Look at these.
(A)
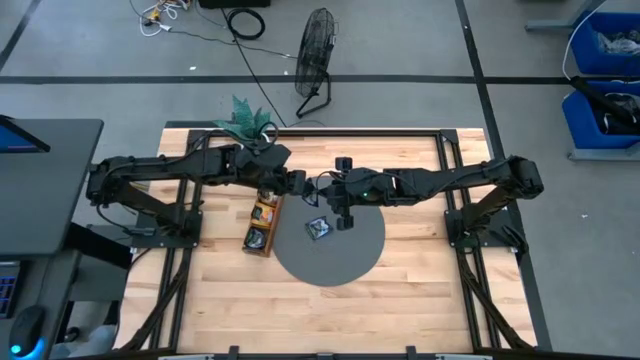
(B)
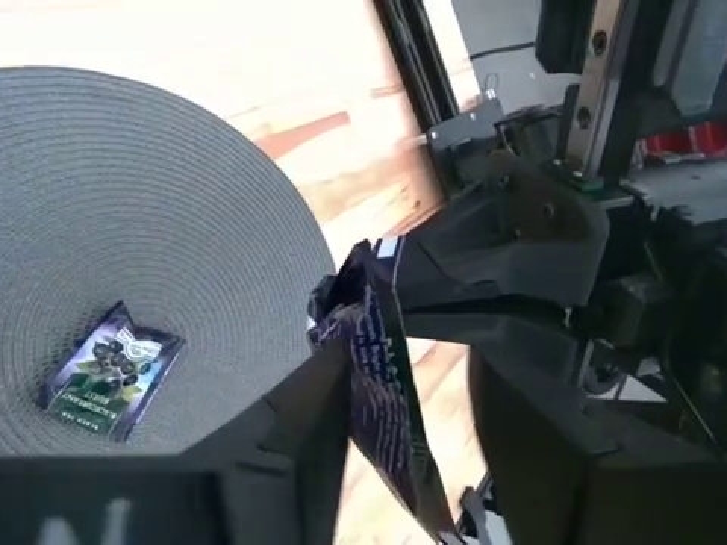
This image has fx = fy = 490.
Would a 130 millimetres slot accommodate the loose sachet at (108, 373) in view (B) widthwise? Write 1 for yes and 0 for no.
1
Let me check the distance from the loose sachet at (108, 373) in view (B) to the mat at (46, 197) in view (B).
I'd say 115 millimetres.
